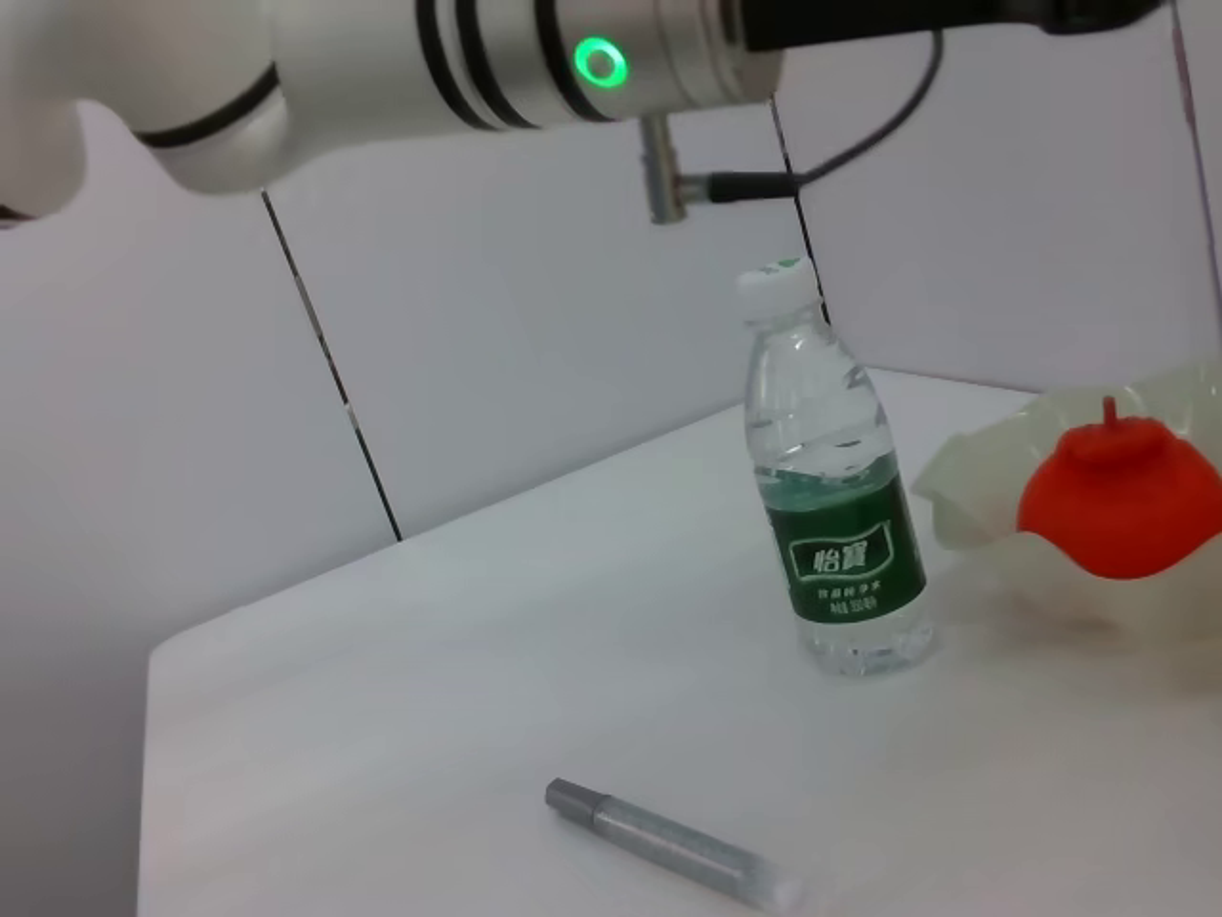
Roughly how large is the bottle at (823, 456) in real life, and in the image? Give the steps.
True span ≈ 18.0 cm
Endpoints: (778, 264), (875, 673)
Span in pixels = √((875 − 778)² + (673 − 264)²) = 420 px
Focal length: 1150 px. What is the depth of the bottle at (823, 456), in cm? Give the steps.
Distance from the camera = focal length × true span ÷ span in pixels = 1150 × 18.0 ÷ 420 = 49.3 cm
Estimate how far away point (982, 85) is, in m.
0.737
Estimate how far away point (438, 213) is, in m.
0.885
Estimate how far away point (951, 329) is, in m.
0.860
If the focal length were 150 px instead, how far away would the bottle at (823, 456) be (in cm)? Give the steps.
Distance from the camera = focal length × true span ÷ span in pixels = 150 × 18.0 ÷ 420 = 6.4 cm
